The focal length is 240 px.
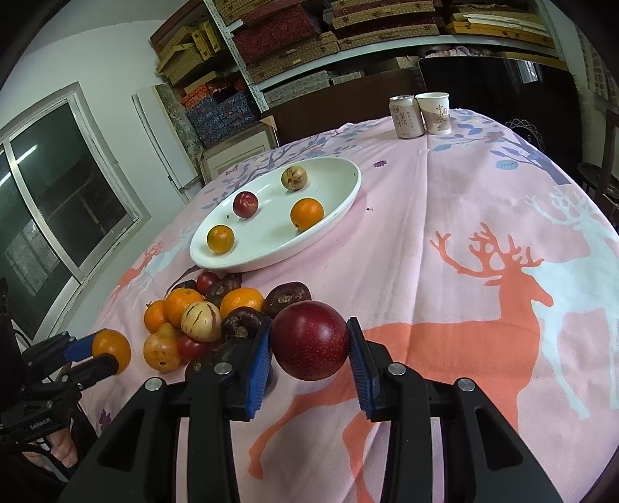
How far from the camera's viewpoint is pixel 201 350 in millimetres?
185

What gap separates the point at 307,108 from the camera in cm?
111.8

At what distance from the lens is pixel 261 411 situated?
0.450 ft

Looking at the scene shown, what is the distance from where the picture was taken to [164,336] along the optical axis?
19.2cm

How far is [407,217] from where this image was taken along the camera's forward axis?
23.2cm

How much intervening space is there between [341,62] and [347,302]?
1.386 metres

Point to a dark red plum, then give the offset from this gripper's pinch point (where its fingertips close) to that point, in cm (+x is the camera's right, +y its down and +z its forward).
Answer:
(310, 341), offset (-0.2, -0.5, -3.4)

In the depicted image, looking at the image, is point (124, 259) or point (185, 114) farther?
point (185, 114)

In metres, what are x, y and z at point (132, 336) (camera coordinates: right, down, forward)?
(-0.261, 0.106, 0.263)

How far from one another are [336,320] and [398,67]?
1.360 meters

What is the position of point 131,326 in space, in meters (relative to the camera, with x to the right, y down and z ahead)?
(-0.276, 0.097, 0.280)

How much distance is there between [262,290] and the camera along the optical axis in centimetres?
23.8

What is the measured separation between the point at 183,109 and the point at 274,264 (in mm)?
1819

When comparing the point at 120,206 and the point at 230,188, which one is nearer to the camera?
the point at 230,188

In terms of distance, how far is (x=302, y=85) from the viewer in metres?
1.069

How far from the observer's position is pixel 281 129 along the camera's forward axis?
1230 millimetres

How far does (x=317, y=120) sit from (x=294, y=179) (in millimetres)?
1035
